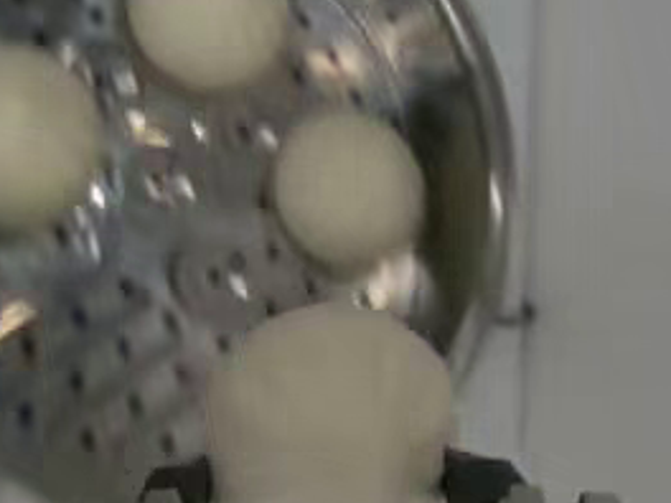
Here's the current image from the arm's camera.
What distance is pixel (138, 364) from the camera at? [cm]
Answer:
roughly 36.5 centimeters
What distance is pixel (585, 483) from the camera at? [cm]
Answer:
roughly 58.0 centimeters
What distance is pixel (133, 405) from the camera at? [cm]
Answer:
roughly 36.0 centimeters
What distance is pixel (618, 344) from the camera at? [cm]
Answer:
roughly 58.2 centimeters
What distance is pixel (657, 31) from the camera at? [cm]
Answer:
roughly 61.5 centimeters
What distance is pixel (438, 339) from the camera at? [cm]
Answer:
roughly 37.7 centimeters
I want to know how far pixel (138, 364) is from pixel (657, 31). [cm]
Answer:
roughly 45.3 centimeters
